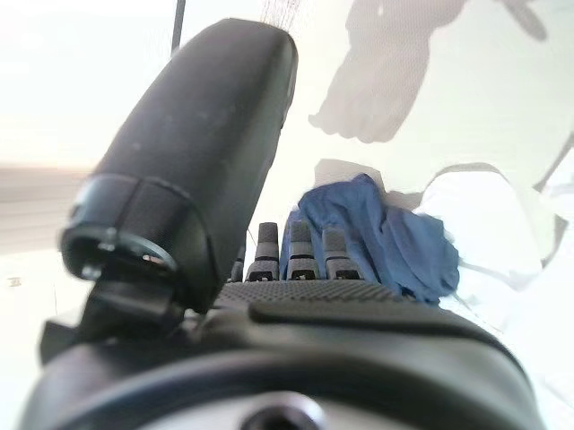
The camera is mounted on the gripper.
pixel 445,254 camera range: 30 centimetres
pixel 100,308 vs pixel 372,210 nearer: pixel 100,308
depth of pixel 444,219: 32 centimetres
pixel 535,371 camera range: 24 centimetres
